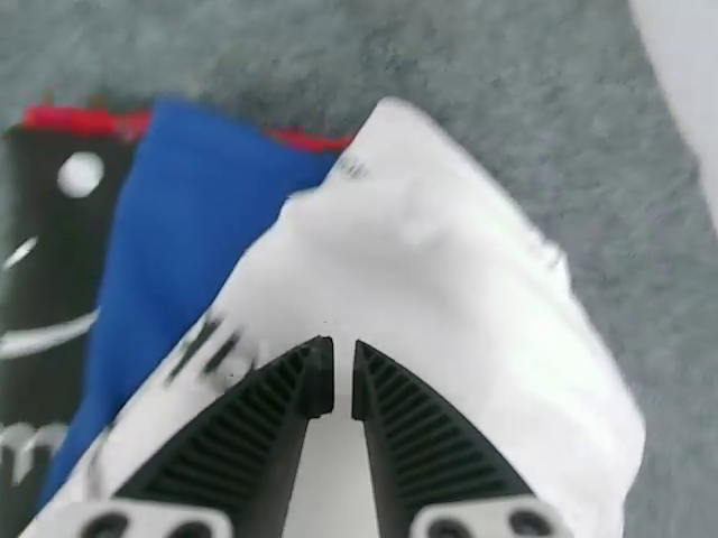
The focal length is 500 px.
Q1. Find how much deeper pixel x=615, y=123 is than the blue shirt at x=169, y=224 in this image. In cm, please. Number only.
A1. 14.2

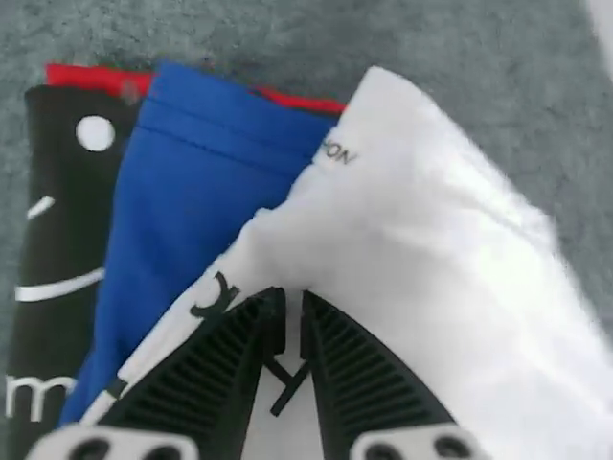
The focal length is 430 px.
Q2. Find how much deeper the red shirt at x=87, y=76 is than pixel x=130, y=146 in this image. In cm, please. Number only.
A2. 2.0

